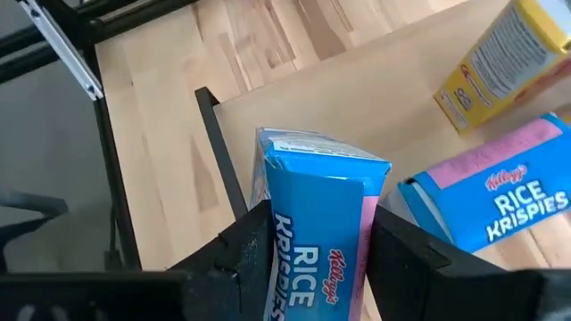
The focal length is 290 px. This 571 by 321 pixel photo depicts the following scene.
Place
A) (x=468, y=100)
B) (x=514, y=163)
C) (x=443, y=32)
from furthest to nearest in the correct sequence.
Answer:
(x=443, y=32), (x=468, y=100), (x=514, y=163)

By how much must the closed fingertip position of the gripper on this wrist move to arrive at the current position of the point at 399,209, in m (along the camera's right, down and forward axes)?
(0.041, 0.005, 0.029)

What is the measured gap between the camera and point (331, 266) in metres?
0.086

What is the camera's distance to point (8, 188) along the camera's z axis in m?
0.460

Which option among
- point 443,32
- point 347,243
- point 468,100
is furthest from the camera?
point 443,32

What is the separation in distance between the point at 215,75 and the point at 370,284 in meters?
0.437

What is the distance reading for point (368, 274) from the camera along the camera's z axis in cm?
9.0

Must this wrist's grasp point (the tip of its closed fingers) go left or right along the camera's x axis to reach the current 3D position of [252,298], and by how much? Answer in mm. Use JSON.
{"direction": "left", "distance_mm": 20}

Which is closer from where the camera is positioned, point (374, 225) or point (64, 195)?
point (374, 225)

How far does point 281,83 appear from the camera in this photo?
0.915ft

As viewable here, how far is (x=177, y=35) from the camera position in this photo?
19.26 inches

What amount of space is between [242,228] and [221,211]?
1.134 ft

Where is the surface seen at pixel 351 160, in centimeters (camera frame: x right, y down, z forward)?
(1.8, 0.0, 8.5)

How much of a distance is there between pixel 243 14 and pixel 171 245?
1.261ft

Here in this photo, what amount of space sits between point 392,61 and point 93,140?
46.4 centimetres

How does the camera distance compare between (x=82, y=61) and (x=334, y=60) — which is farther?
(x=82, y=61)

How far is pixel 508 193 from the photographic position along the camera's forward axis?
119 mm

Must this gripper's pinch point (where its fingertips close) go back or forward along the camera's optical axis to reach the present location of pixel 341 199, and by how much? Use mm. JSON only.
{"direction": "back", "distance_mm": 26}

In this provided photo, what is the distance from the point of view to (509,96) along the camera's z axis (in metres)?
0.178

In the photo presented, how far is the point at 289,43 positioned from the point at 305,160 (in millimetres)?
418

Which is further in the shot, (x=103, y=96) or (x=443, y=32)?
(x=103, y=96)

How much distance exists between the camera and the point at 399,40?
0.274 meters

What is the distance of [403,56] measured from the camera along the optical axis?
269 millimetres

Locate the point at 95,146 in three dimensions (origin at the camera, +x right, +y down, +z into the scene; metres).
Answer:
(-0.318, -0.022, 0.462)

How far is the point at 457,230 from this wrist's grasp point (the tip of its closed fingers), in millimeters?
60

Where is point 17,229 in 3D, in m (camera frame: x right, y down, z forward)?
(-0.427, 0.108, 0.445)

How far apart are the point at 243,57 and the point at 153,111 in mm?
167
